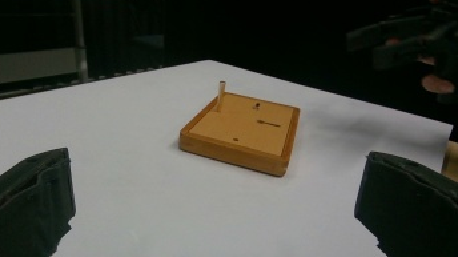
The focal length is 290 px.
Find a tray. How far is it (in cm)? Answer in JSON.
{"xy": [242, 133], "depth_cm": 33.2}
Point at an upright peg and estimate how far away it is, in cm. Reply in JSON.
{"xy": [221, 95], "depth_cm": 39.7}
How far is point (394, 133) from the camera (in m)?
0.418
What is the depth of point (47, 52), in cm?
166.1
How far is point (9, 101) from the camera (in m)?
0.412
